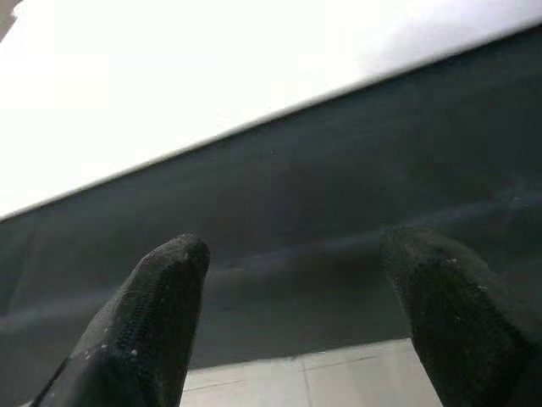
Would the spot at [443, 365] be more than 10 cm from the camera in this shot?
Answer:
No.
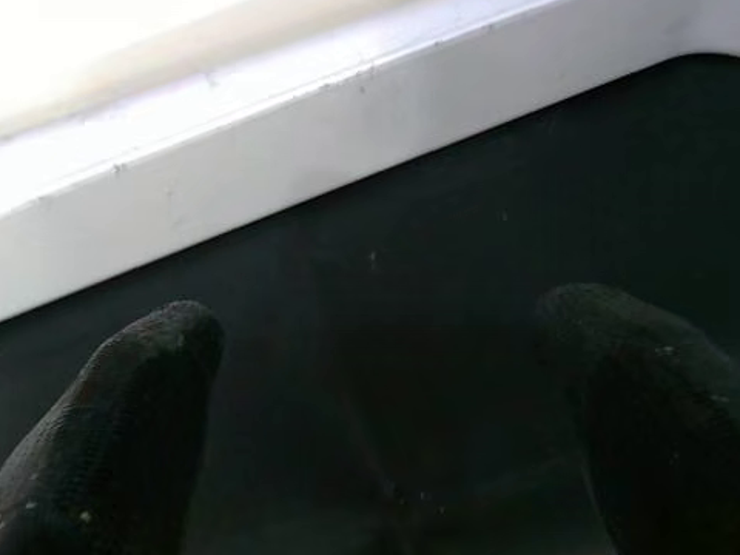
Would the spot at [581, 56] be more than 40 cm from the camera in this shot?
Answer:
No.
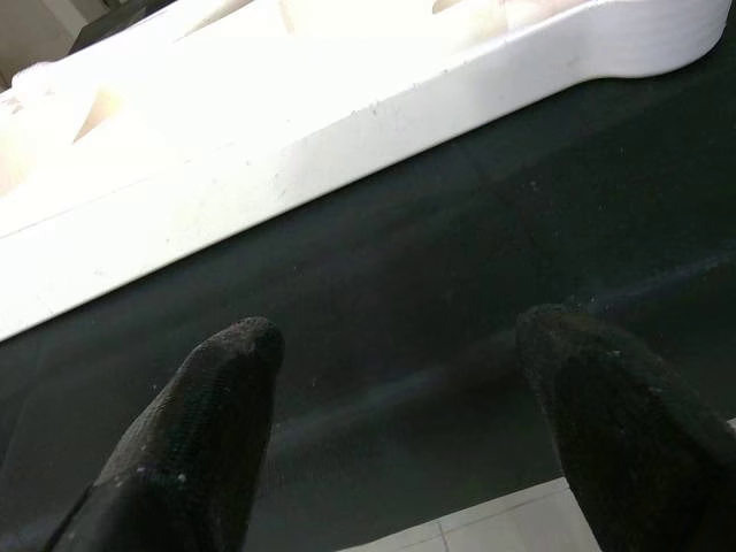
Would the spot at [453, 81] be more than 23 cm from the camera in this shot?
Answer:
No.
